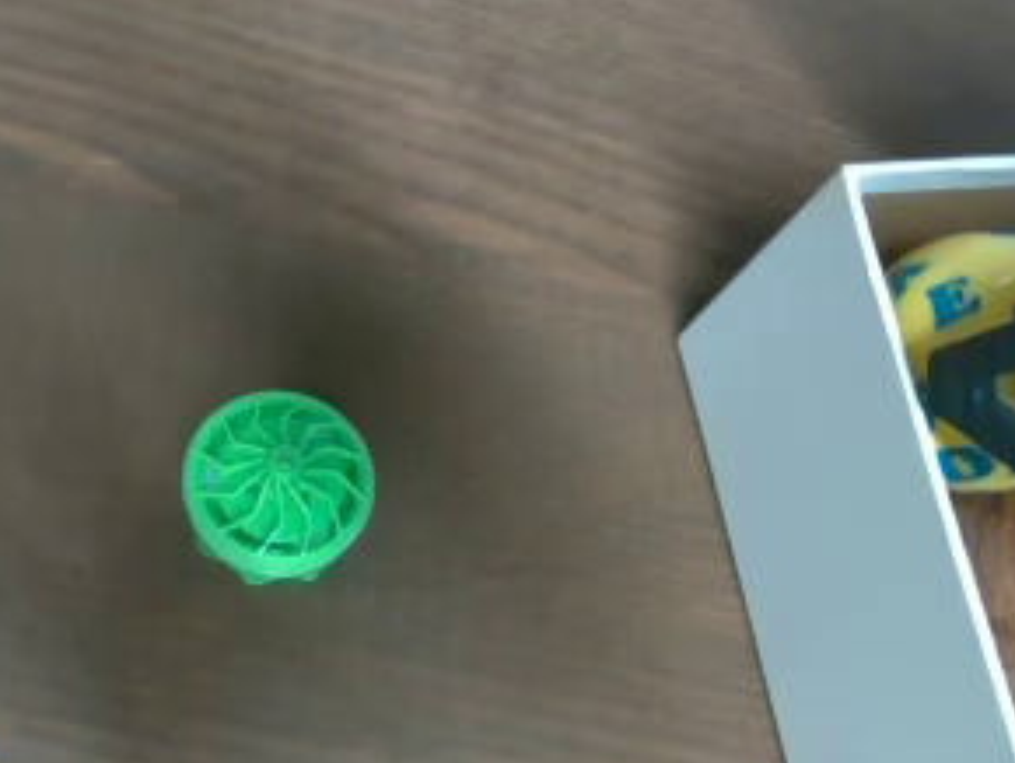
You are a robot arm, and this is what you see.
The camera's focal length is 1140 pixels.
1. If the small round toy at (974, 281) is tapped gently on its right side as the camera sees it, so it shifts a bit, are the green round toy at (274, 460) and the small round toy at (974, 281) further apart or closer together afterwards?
Closer together.
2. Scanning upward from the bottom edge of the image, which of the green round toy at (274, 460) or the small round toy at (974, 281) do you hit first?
The green round toy.
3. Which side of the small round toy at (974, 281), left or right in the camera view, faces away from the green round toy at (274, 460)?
Right.
